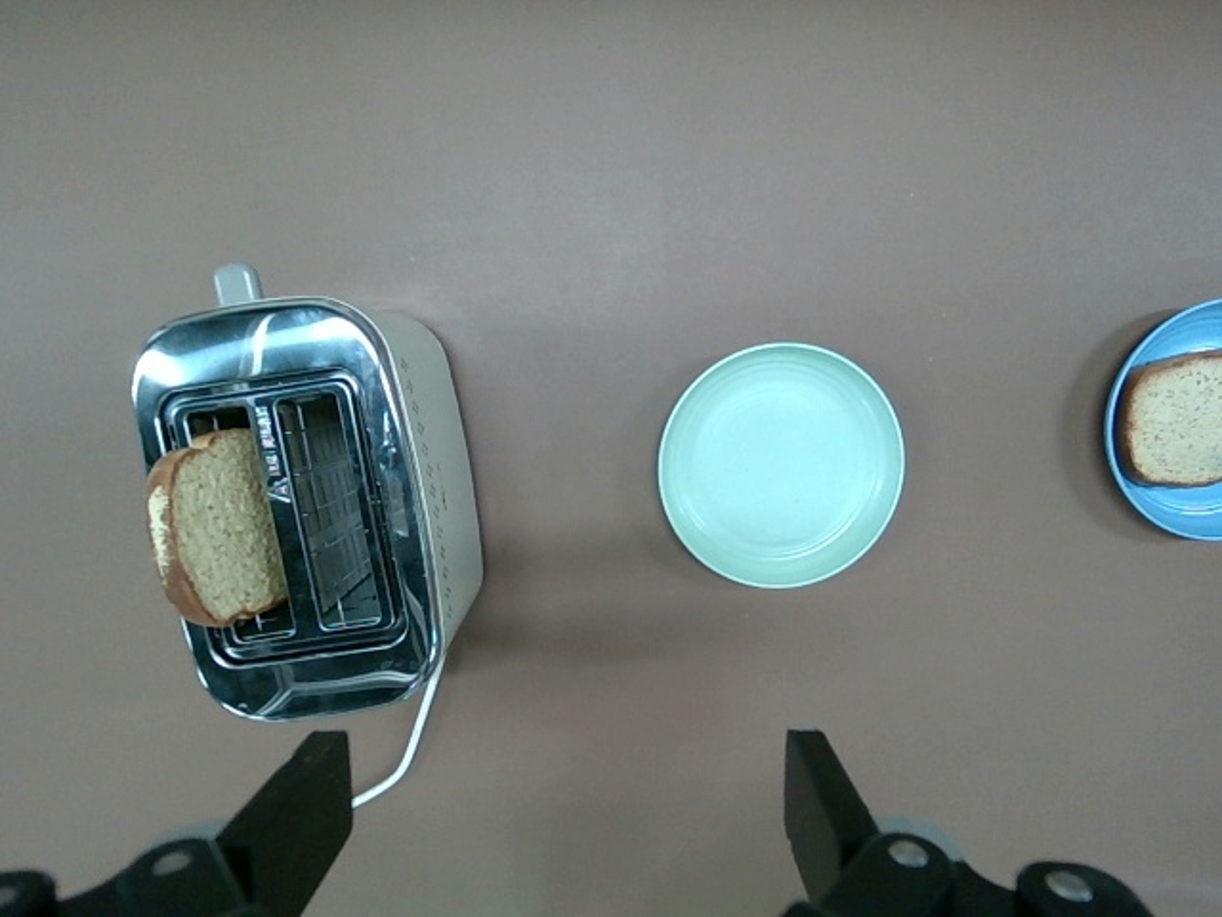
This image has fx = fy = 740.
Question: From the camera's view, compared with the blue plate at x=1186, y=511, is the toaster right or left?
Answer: left

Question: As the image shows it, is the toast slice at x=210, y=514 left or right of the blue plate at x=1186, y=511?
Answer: left

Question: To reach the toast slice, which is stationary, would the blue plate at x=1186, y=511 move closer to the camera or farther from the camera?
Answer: closer

